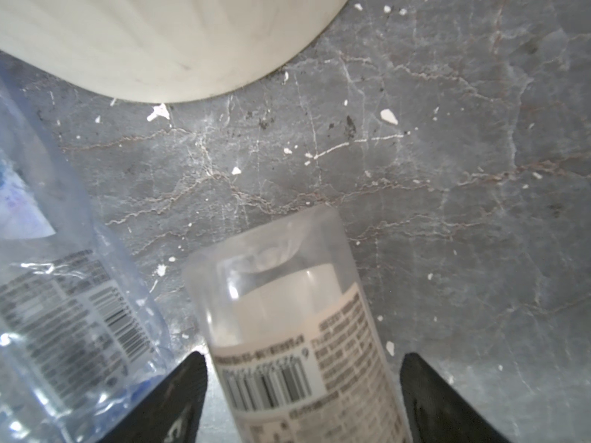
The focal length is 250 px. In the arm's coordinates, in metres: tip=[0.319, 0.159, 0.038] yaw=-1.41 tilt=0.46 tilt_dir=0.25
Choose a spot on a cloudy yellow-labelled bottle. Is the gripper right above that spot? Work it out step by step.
Cloudy yellow-labelled bottle: pixel (277, 370)
Going straight down, the gripper lands at: (302, 363)
Offset right in the picture ≈ -0.005 m
Offset up in the picture ≈ 0.014 m (measured parallel to the ground, though from here the point appears below the landing spot)
Picture right, in the arm's axes = (cos(yaw), sin(yaw)) = (cos(-1.41), sin(-1.41)) = (0.160, -0.987)
Picture up, in the arm's axes = (-sin(yaw), cos(yaw)) = (0.987, 0.160)
Move = offset right × picture right + offset up × picture up = -0.005 × (0.160, -0.987) + 0.014 × (0.987, 0.160) = (0.013, 0.007) m
New position = tip + move = (0.319, 0.159) + (0.013, 0.007) = (0.332, 0.166) m
Distance to move = √(0.013² + 0.007²) = 0.015 m
Lined up (within 0.02 m)? 0.015 < 0.02, so yes
